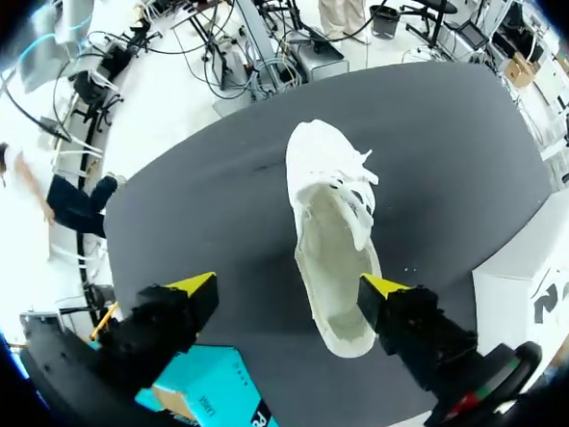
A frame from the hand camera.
- Which lies at the greater depth: the spot at pixel (431,242) or the spot at pixel (338,85)?
- the spot at pixel (338,85)
- At what distance from the camera does the spot at pixel (225,333) appear in cm? Roughly is fine.
- 30 cm
- distance camera the spot at pixel (360,99)
Measure in cm. Roughly is fine.
- 29 cm
- Could you tell me how far apart the spot at pixel (120,275) and the spot at pixel (338,85) really are in cm? Roughly is fine.
- 67 cm
- Give me the range from the camera to the spot at pixel (271,163). Measure in cm. Roughly is fine.
- 31 cm
- From the camera, how far is the spot at pixel (432,243) in cm? Roughly is fine.
- 23 cm
